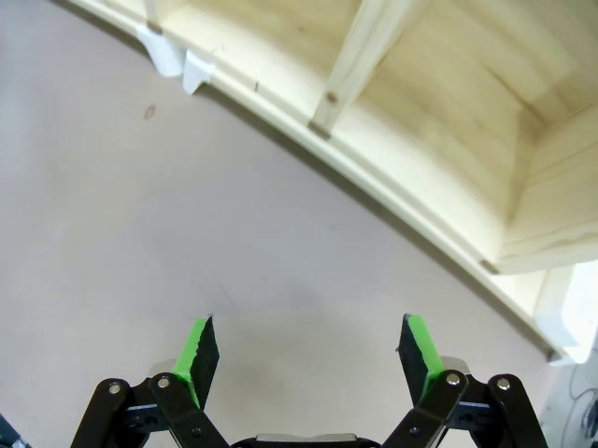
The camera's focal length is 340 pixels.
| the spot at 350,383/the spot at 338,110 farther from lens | the spot at 350,383 |
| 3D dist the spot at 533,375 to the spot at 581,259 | 0.242m |
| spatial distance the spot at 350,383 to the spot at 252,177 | 0.211m |
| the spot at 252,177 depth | 0.310m |
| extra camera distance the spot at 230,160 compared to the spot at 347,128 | 0.051m |
